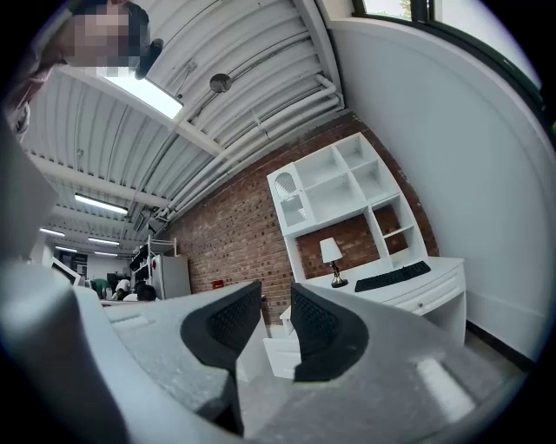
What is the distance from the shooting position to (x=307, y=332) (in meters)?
0.08

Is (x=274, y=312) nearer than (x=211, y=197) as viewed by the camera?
Yes

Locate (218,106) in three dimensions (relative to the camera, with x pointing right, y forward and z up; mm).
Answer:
(-698, 1249, 1418)

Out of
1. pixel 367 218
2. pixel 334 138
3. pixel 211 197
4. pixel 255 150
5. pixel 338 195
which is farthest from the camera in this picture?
pixel 211 197

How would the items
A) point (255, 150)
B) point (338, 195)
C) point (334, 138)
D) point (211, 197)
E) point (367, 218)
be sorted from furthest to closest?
point (211, 197) → point (255, 150) → point (334, 138) → point (338, 195) → point (367, 218)

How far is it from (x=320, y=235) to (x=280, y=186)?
24.34 inches

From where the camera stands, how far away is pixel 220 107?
4.169 ft

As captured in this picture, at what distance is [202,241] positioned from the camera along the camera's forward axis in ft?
6.93

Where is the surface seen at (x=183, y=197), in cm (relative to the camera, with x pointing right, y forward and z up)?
(-181.2, 229.1, 45.4)

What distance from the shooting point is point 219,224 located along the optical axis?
1981 mm

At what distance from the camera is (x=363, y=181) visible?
1.08 meters

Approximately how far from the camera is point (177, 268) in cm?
193.0

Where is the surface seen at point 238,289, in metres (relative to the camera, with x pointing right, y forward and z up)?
(-0.026, 0.087, -0.050)

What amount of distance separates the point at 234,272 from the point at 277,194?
1.19m

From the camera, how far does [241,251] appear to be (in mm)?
1671

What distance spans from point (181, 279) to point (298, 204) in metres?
2.33

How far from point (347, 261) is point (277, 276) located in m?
0.75

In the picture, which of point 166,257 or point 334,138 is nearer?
point 334,138

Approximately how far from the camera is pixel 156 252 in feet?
7.70

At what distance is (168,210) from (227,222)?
162.4cm

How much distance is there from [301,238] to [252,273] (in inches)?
29.58

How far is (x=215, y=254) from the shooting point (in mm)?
1906
